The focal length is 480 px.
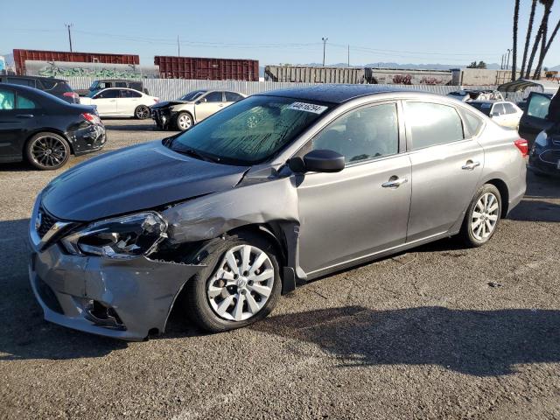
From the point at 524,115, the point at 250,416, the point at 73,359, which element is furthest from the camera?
the point at 524,115

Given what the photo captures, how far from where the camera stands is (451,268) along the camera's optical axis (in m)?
4.57

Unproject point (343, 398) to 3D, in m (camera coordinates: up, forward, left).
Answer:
(-1.04, 2.67, -0.35)

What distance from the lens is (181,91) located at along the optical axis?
2984 cm

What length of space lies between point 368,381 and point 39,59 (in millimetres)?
40879

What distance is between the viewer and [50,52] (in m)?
37.3

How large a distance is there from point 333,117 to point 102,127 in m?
6.53

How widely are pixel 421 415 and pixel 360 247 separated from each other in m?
1.53

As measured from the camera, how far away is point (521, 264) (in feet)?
15.4

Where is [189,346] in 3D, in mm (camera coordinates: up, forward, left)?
(-879, 3133, 585)

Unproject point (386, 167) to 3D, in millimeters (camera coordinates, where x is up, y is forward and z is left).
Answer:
(345, 3938, -863)

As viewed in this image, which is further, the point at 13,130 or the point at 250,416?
the point at 13,130

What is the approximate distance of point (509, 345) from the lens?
327 cm

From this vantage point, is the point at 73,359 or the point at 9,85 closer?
the point at 73,359

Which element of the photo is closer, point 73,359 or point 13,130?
point 73,359

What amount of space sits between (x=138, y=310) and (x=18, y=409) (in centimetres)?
77

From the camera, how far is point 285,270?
3.47 meters

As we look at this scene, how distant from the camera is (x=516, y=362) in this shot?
3.07 meters

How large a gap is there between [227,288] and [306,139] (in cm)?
123

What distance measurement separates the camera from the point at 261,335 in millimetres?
3297

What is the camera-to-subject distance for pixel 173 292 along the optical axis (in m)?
2.97

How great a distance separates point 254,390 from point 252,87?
28443 mm

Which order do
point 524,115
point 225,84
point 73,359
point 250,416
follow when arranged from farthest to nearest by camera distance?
point 225,84 > point 524,115 > point 73,359 > point 250,416
